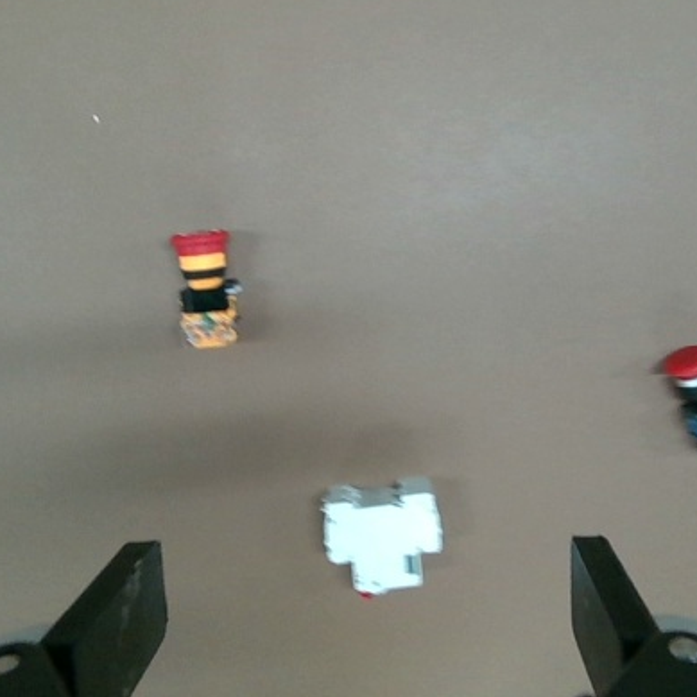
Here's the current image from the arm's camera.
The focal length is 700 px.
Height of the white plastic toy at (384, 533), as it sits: 3.6 centimeters.
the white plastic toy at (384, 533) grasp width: 7.8 centimeters.
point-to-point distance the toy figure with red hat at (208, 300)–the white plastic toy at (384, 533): 19.9 centimeters.
